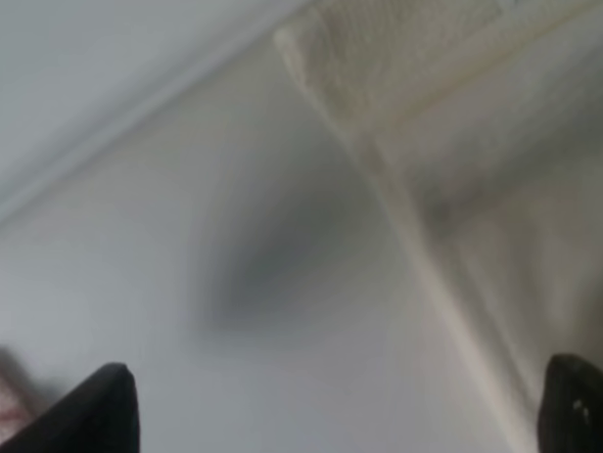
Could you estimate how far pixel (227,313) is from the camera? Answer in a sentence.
The depth of pixel (227,313) is 14 cm.

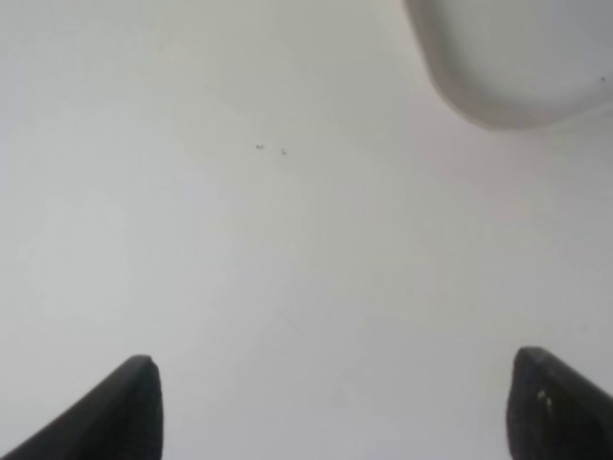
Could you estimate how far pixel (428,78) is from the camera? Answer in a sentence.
The depth of pixel (428,78) is 20 cm.

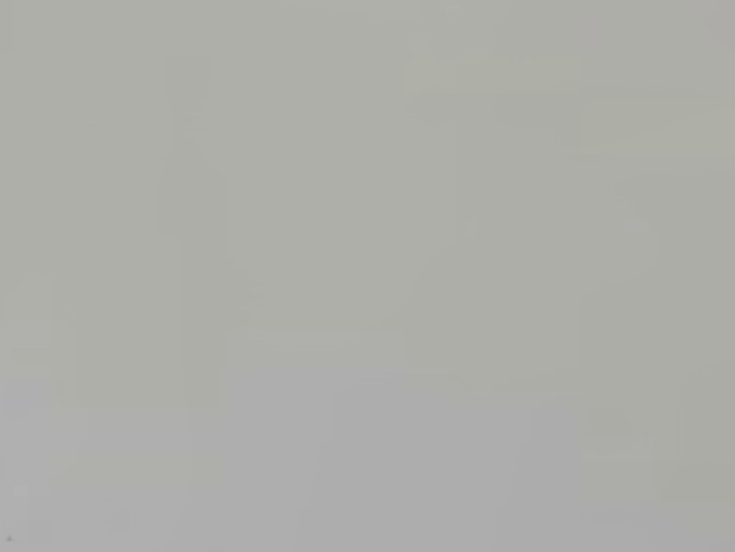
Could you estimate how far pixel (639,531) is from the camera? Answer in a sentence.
The depth of pixel (639,531) is 42 cm.

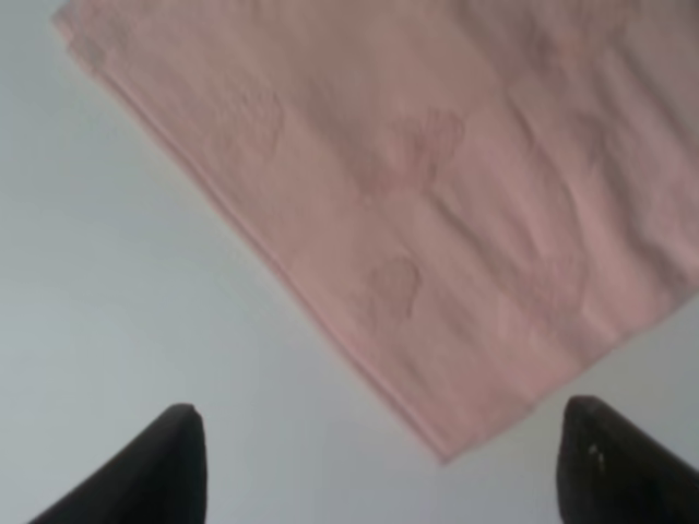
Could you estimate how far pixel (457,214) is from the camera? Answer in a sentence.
The depth of pixel (457,214) is 27 cm.

